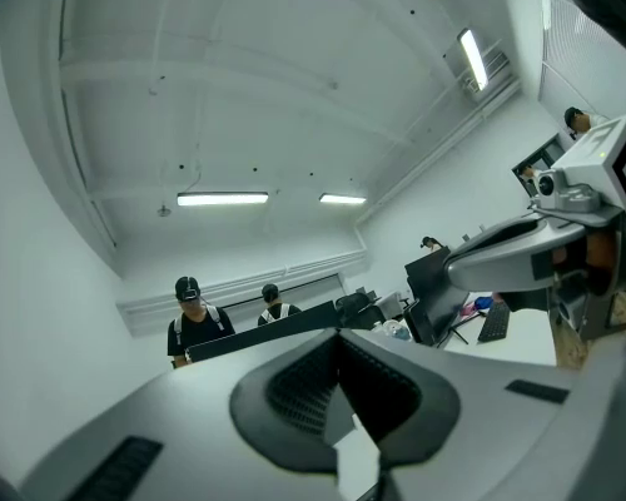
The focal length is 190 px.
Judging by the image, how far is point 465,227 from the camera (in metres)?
2.857

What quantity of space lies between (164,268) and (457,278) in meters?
3.730

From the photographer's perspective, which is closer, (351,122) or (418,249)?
(351,122)

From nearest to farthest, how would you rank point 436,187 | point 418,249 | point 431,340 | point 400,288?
point 431,340, point 436,187, point 418,249, point 400,288

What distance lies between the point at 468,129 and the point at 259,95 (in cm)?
336.3

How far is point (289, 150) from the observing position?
2.700m

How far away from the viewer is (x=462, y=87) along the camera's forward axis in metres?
2.018

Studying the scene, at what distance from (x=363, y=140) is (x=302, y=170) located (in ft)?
4.097

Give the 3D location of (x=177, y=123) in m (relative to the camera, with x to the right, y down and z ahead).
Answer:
(-1.607, -1.427, 1.657)

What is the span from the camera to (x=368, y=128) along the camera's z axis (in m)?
2.562

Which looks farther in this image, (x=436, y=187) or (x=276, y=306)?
(x=436, y=187)

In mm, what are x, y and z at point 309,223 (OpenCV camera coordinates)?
(-80, -653, 4517)

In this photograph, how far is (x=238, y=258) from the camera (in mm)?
3461

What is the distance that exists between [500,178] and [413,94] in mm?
2083

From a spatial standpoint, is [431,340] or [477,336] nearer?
[477,336]

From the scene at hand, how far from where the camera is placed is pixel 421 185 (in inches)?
135.75

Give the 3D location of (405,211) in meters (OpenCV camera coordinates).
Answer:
(2.057, -0.874, 3.849)

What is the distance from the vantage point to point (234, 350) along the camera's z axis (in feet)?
1.948

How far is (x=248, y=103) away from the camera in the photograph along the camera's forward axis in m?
1.816

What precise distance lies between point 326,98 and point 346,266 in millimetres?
3640

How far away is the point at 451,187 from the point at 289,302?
4081mm

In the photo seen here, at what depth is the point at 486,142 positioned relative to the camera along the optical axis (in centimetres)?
222.2

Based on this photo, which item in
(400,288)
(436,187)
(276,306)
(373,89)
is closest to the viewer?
(276,306)
